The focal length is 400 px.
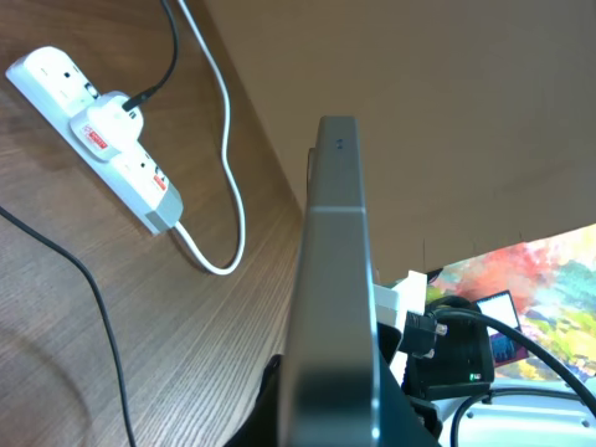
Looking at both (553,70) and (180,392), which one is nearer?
(180,392)

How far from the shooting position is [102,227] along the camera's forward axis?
1.335 ft

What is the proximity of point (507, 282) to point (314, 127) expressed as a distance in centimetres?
211.0

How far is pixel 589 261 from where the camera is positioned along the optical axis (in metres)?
2.25

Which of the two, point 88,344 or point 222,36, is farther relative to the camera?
point 222,36

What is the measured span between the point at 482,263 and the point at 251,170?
6.928 ft

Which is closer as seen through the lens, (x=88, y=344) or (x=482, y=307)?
(x=88, y=344)

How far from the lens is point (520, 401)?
12.28 inches

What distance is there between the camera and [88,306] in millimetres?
367

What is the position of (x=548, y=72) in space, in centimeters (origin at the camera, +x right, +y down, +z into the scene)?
(45.7, -27.6, 69.5)

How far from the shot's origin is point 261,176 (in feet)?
2.57

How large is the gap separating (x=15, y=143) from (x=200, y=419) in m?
0.32

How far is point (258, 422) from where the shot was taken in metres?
0.06

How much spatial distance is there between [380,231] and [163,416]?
62.0 centimetres

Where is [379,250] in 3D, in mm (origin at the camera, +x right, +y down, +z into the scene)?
(190, 62, 925)

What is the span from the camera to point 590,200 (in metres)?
0.77

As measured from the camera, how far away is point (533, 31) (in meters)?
0.68

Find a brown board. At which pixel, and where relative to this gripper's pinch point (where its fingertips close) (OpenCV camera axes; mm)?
(493, 112), offset (370, -248, 650)
